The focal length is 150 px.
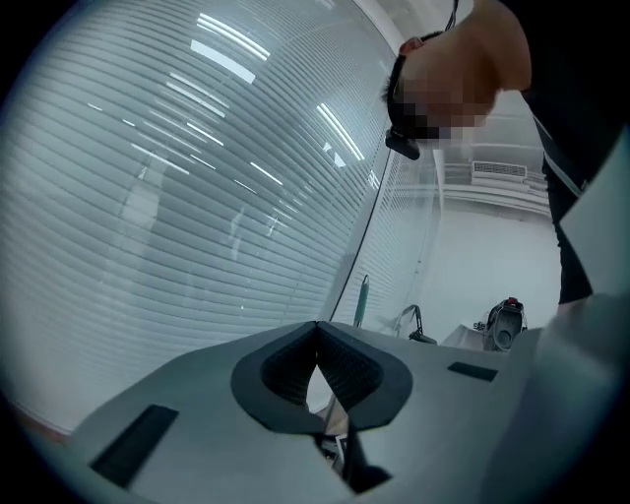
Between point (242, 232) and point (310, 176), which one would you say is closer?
point (242, 232)

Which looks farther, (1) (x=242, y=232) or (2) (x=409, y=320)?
(2) (x=409, y=320)

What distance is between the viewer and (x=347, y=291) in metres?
0.470

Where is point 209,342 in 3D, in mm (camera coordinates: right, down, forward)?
(-213, 185, 233)

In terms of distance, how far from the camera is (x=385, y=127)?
0.471 metres

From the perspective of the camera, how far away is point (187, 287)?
198 millimetres

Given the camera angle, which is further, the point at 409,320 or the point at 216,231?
the point at 409,320

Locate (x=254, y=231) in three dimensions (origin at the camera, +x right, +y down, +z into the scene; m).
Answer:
(-0.111, -0.033, 0.259)

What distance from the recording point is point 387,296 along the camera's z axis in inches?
31.20

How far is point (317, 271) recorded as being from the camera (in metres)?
0.384

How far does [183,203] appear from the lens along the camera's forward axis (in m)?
0.174

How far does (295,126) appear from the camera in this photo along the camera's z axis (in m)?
0.256

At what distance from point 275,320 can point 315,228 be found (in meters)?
0.240

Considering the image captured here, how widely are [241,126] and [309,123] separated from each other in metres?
0.154

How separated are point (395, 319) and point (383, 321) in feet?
1.071

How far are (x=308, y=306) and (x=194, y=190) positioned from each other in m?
0.363

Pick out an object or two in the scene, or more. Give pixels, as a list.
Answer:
- teal grip (361, 294)

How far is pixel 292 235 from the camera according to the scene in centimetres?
31.4
